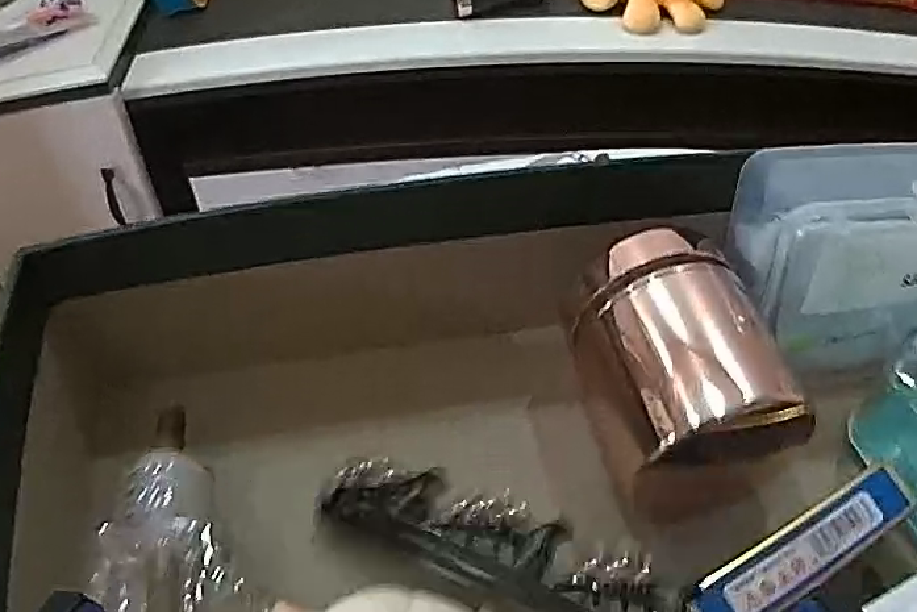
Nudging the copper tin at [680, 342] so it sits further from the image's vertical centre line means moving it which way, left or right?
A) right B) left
A) right
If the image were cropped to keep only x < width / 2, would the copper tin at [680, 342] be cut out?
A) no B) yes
B) yes
